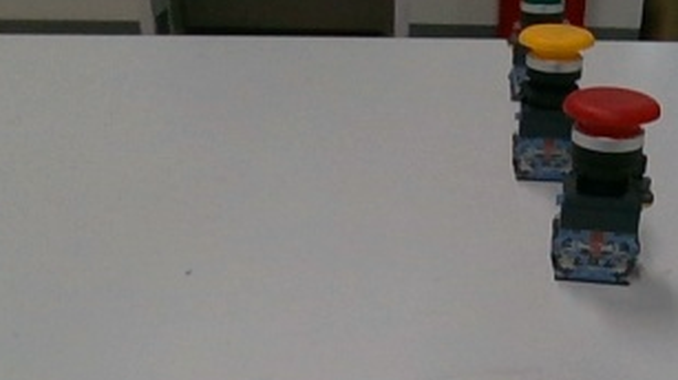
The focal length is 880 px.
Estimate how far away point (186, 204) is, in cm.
45.0
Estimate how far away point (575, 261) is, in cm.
36.6
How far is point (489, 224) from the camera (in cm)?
42.1
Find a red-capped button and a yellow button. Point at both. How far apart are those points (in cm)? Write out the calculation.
Red-capped button: pixel (604, 109), depth: about 33.4 cm
Yellow button: pixel (548, 40), depth: about 43.3 cm
Offset in the image plane: about 5.8 cm
Depth offset = 43.3 - 33.4 = 9.9 cm
Straight-line distance = sqrt(offset in the image plane^2 + depth offset^2) = sqrt(5.8^2 + 9.9^2) = 11.5 cm
